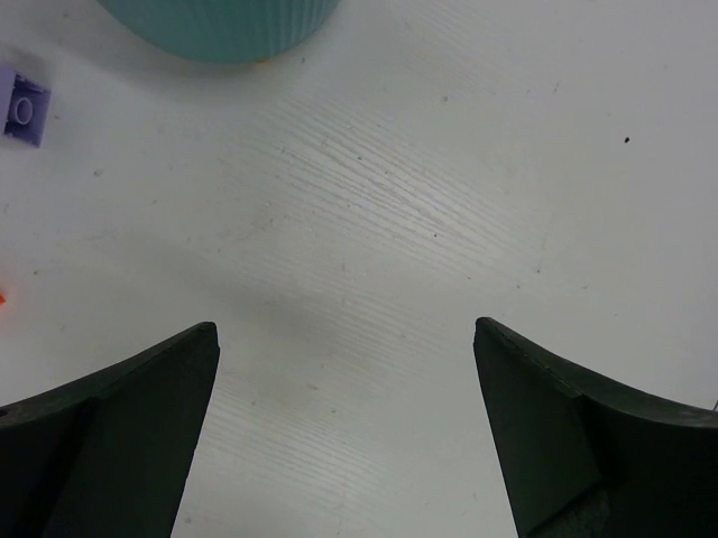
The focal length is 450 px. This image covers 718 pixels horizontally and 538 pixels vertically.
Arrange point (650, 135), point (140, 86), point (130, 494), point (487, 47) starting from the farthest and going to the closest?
point (650, 135), point (487, 47), point (140, 86), point (130, 494)

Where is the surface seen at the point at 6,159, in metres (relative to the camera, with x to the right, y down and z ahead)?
(-0.188, -0.060, 0.232)

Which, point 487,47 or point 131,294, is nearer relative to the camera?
point 131,294

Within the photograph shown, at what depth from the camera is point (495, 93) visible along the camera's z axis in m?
0.274

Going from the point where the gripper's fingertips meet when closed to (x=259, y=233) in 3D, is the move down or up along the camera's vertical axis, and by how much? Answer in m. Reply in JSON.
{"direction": "up", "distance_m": 0.042}

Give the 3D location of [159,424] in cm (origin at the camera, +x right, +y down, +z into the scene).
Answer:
(-4.8, 3.7, 10.6)

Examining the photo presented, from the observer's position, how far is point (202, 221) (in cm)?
25.2

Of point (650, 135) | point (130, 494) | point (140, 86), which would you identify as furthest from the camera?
point (650, 135)

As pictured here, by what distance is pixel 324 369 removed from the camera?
27.1cm

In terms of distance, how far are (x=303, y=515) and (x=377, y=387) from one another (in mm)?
93

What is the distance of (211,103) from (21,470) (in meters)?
0.224

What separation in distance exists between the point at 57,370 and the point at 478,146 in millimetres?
279

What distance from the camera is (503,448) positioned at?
4.74 inches

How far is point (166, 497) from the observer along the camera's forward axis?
0.109 meters

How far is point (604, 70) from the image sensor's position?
285mm

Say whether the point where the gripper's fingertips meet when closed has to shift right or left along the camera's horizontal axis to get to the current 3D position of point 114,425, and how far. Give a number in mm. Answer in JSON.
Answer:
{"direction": "left", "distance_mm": 44}

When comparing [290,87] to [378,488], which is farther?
[378,488]

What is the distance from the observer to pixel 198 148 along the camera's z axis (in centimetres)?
24.8

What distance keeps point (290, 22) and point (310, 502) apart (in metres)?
0.269

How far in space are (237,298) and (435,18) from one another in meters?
0.205

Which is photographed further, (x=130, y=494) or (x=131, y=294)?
(x=131, y=294)

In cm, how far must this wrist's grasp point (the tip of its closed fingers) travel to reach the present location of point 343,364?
13.0

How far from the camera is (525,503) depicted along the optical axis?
0.341 feet

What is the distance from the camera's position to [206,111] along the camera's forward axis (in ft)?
0.810

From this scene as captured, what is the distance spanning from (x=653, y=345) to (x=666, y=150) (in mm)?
135

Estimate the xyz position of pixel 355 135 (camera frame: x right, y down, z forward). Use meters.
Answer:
(-0.004, -0.081, 0.262)

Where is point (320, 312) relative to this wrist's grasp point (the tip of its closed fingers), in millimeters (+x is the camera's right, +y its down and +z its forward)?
(-19, 5, 119)
